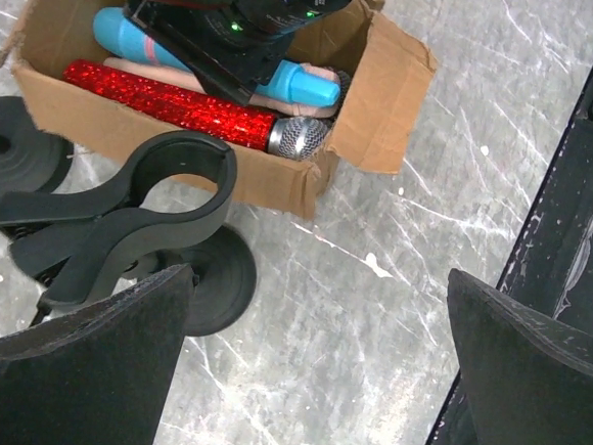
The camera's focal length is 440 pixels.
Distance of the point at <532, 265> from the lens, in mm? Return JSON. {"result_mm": 442}
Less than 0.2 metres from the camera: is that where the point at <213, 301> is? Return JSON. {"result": false}
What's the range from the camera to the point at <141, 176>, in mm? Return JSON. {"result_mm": 203}
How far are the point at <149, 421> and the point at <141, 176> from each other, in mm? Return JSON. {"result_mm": 114}
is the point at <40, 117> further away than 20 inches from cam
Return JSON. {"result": false}
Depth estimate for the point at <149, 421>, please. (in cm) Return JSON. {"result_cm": 12.0}
